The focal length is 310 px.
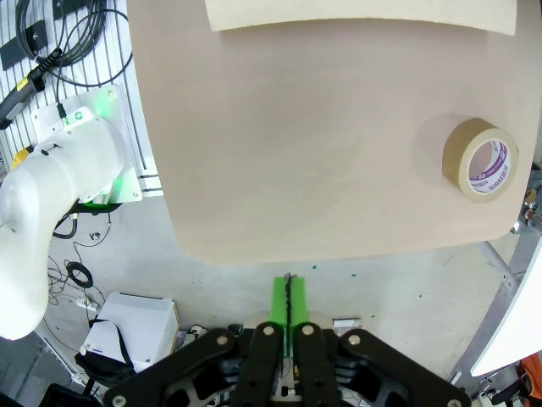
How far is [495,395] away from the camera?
7.375 ft

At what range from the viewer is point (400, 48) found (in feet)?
1.018

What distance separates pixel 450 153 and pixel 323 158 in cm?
17.7

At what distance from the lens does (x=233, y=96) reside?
35.1 centimetres

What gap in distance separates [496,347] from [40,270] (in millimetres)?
1073

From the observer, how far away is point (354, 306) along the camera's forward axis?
1.773 metres

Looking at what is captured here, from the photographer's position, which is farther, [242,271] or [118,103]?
[242,271]

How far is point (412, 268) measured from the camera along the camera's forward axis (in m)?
1.610

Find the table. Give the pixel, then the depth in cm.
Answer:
(296, 127), 36.9 cm

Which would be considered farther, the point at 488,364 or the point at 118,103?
the point at 488,364

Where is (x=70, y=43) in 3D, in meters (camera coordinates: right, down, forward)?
(-0.384, -0.321, 0.422)

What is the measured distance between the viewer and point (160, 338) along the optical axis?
1514mm

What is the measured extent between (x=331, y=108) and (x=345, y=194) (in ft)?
0.400

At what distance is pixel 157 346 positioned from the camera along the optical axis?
57.65 inches

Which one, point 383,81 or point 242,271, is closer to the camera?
point 383,81

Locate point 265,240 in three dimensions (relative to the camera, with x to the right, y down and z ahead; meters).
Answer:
(-0.009, 0.043, 0.453)

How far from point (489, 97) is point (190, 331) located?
2027mm

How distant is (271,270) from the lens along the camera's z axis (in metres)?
1.645
